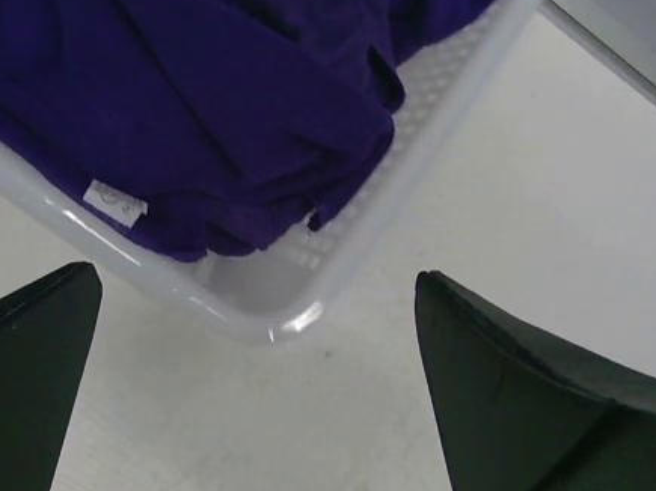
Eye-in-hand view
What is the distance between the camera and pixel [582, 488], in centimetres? 7.3 centimetres.
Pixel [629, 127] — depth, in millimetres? 456 millimetres.
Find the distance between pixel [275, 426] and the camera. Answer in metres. 0.381 metres.
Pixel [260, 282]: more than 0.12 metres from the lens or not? Yes.
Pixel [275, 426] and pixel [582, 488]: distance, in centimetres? 32.7 centimetres.
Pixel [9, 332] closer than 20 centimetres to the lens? Yes.
